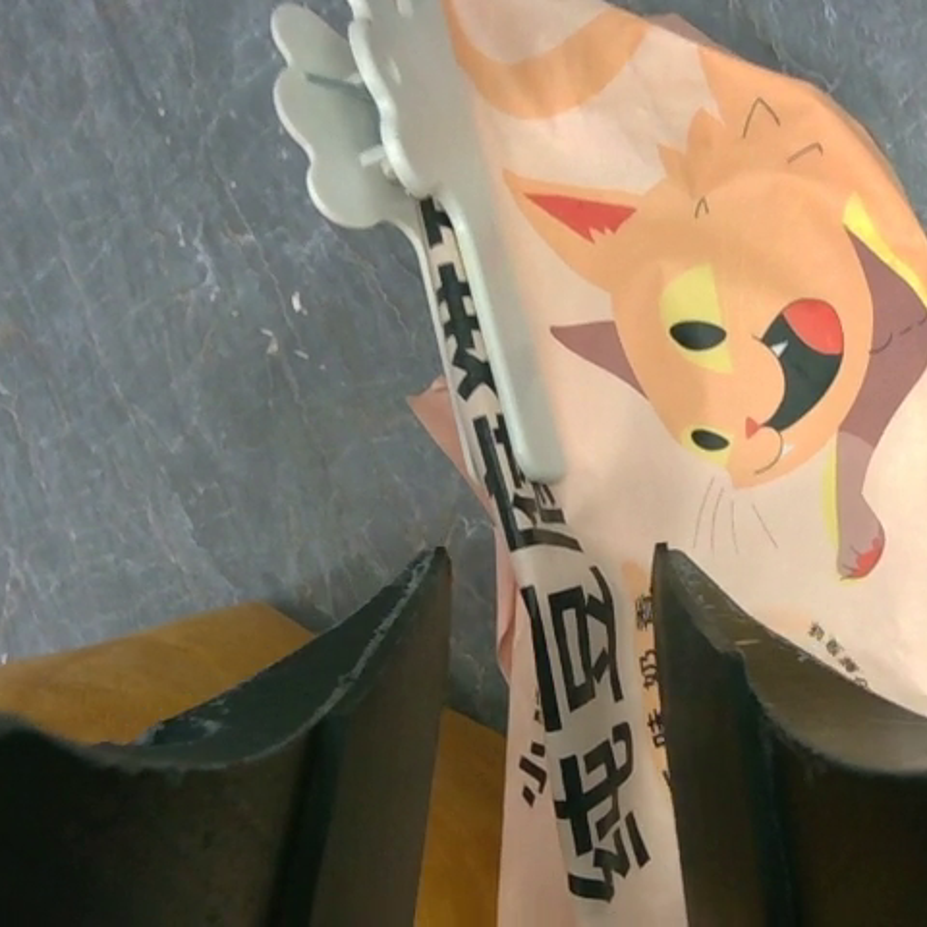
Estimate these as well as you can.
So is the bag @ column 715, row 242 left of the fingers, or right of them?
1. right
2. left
1
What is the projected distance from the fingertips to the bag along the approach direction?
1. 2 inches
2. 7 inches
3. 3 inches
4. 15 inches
3
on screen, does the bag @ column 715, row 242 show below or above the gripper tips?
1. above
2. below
1
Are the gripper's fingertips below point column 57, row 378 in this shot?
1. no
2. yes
2
